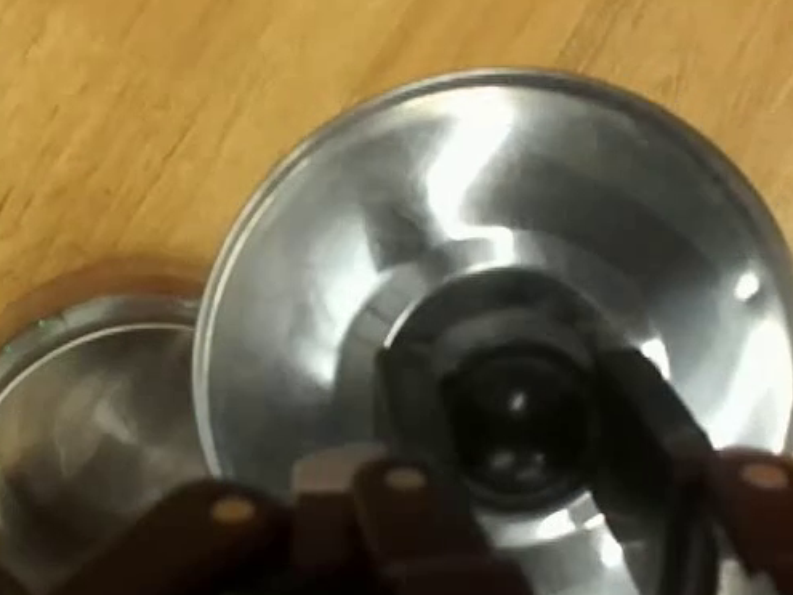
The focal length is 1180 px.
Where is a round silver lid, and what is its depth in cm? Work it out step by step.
Position in the image: (497, 169)
Edge pixels: (204, 295), (786, 248)
Span in the image = sqrt((786 - 204)**2 + (295 - 248)**2) = 584 px
True span ~ 8.9 cm
Distance from the camera = focal length * true span / span in the image = 1180 * 8.9 / 584 = 18.0 cm
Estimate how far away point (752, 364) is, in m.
0.179
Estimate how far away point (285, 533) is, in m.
0.122
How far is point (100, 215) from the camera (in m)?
0.348
